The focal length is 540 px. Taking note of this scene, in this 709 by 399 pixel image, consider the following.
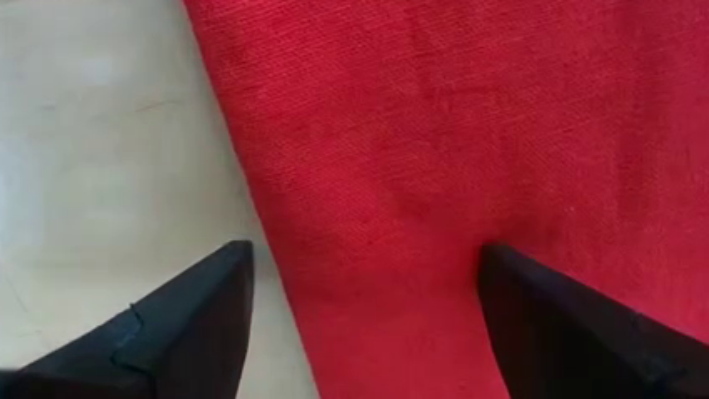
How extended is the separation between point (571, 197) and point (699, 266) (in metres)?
0.035

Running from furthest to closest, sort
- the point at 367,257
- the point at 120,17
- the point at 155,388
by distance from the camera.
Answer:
the point at 367,257, the point at 120,17, the point at 155,388

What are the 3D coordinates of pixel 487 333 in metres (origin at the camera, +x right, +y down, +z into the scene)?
(0.028, 0.028, 0.115)

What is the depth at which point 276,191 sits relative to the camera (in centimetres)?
9.4

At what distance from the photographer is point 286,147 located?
0.090m

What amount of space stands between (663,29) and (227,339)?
8.9 centimetres

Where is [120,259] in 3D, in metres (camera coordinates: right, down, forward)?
(-0.044, 0.011, 0.099)

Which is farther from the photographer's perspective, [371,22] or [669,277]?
[669,277]

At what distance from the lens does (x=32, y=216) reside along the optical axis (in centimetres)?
9.4

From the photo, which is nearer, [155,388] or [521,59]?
[155,388]

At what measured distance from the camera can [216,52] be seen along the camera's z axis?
0.084 metres

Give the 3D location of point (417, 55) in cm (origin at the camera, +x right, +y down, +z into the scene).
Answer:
(1.0, -2.3, 8.8)

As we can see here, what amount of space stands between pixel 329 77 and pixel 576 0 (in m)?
0.042

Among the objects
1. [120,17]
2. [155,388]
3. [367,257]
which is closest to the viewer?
[155,388]

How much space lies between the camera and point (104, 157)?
3.57 inches

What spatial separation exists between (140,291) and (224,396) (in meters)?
0.029

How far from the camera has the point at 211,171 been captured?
0.093 m

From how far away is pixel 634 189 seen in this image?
103 millimetres

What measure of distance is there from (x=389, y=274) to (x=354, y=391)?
30 mm

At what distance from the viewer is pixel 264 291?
0.105 m

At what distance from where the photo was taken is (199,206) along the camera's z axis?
9.6cm

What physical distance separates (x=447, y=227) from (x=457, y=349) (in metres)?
0.030

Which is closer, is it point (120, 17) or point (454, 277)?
point (120, 17)
